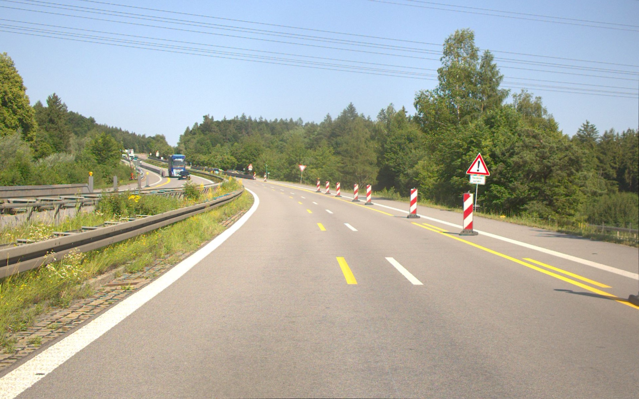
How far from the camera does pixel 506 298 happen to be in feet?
47.5

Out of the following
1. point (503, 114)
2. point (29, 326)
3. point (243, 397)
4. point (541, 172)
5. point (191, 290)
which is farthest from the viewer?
point (503, 114)

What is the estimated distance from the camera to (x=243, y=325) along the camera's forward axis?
1168 centimetres

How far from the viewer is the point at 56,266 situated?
13672mm

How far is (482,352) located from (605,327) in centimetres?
225

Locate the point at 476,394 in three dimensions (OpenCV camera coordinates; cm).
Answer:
(112, 139, 803)

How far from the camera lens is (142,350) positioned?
32.6ft

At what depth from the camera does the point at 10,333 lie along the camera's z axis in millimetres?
10275

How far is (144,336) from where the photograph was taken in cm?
1076

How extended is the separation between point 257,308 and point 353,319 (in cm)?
154

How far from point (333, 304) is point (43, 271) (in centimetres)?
345

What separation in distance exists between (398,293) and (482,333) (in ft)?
12.8

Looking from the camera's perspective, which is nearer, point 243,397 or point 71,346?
point 243,397

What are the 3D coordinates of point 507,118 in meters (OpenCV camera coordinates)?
(11.59, -4.67, 69.51)

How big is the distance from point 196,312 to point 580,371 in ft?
17.2

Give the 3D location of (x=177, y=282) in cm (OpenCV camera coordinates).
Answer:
(-201, 125, 1644)

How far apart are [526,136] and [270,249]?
4107 cm

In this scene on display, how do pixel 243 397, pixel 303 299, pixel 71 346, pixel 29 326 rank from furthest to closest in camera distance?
pixel 303 299
pixel 29 326
pixel 71 346
pixel 243 397

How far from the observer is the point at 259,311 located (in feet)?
42.2

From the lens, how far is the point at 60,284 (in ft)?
44.2

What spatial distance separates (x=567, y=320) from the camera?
12.2m

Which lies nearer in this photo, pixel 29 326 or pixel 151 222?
pixel 29 326

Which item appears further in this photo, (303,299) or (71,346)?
(303,299)
